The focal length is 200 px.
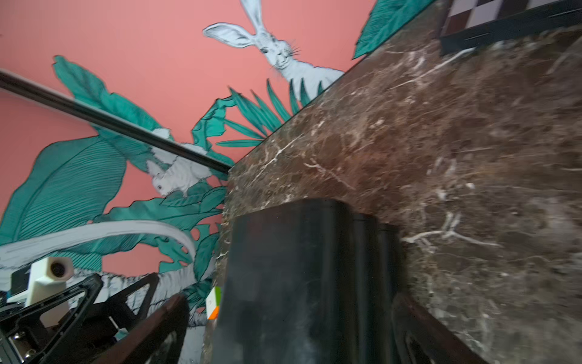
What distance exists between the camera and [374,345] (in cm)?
19.6

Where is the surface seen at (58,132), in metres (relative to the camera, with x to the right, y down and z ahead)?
(-0.675, -0.150, 0.597)

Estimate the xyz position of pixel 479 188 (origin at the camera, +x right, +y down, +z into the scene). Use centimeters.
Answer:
(23.2, 0.1, 24.6)

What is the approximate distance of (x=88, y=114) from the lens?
64.7cm

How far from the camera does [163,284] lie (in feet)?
2.157

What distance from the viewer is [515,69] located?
0.825ft

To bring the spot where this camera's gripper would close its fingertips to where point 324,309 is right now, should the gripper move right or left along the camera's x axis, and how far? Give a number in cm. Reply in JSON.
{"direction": "right", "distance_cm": 2.9}

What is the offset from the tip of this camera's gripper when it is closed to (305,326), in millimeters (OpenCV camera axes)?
(14, 54, 69)

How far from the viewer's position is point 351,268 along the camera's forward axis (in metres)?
0.193

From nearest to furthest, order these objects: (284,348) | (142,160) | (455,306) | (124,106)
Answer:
(284,348) → (455,306) → (124,106) → (142,160)

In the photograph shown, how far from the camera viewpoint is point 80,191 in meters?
0.591

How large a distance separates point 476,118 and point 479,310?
218 mm

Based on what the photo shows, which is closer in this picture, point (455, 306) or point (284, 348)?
point (284, 348)

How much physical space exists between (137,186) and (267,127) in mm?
476

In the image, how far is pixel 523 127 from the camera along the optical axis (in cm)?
23.2

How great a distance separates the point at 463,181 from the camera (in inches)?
10.23

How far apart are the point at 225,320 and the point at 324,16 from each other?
530mm

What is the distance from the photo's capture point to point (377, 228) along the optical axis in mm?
238

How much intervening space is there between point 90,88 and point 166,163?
0.933 feet

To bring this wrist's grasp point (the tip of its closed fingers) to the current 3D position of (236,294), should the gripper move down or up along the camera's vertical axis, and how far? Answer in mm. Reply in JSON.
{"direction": "down", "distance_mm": 65}

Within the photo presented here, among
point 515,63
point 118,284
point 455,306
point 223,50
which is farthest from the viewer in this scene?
point 118,284

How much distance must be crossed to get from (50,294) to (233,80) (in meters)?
0.522

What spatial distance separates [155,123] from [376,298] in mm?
807

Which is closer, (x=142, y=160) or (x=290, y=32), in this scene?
(x=290, y=32)

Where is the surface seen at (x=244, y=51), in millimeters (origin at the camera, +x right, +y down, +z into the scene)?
(-105, -305, 493)

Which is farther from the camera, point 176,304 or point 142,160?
point 142,160

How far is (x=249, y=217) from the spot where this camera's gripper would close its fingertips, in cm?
17.7
